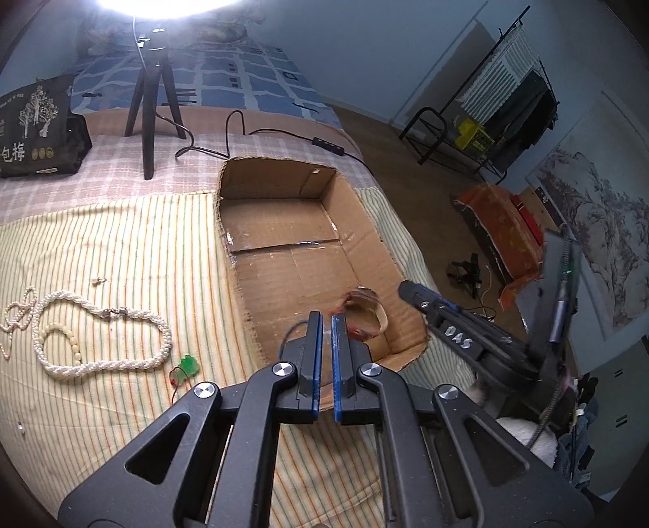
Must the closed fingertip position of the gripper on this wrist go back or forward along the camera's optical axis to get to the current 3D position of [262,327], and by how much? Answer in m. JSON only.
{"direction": "forward", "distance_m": 0.098}

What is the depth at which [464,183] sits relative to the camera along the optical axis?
1.982 meters

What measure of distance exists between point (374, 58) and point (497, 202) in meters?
1.271

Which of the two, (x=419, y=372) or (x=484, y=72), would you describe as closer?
(x=419, y=372)

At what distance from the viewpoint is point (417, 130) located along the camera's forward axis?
198.0cm

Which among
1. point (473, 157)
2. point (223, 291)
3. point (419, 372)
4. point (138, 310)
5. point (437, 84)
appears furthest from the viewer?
point (473, 157)

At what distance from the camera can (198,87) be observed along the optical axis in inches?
18.41

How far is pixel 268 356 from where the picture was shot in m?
0.215

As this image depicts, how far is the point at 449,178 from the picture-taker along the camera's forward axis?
5.958ft

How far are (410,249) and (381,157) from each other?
1187 mm

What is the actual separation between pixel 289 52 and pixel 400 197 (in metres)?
1.135

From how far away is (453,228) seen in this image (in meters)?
1.346

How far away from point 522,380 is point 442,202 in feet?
5.239

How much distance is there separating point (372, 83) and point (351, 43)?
0.386 m

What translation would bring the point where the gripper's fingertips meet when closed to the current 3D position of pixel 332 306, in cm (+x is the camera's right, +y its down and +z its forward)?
(0.8, 2.1, 14.9)

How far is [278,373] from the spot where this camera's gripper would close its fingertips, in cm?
5.8

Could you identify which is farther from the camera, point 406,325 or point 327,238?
point 327,238

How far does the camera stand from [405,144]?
1.767 metres

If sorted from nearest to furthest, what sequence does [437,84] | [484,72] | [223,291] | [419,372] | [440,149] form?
[223,291]
[419,372]
[484,72]
[437,84]
[440,149]

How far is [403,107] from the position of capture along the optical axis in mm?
1767

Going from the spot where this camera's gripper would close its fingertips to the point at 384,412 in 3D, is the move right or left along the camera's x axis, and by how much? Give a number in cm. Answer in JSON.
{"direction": "right", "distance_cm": 1.6}

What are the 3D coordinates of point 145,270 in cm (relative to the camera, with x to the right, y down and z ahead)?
(-18.3, 1.4, 20.6)

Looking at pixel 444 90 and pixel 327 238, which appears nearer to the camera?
pixel 327 238

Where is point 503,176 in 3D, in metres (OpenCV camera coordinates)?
(2.064, -0.933, 2.264)

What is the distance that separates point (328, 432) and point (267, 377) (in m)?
0.187

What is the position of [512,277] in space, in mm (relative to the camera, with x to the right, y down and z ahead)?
(1145, 127, 1222)

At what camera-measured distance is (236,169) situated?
0.265 meters
